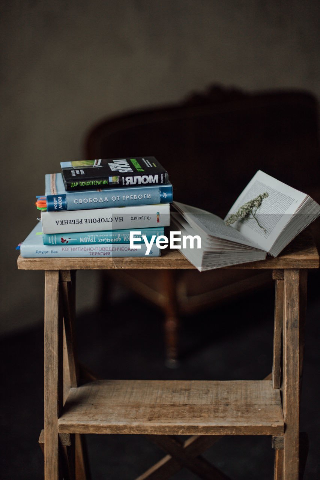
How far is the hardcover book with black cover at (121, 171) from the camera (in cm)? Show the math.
Edge pixels: (62, 176), (165, 169)
Real size ≈ 18.0 cm
Apparent size = sqrt((165 - 62)^2 + (176 - 169)^2) = 103 px
Focal length ≈ 1070 px
Distance = focal length * real size / apparent size = 1070 * 18.0 / 103 = 187.0 cm
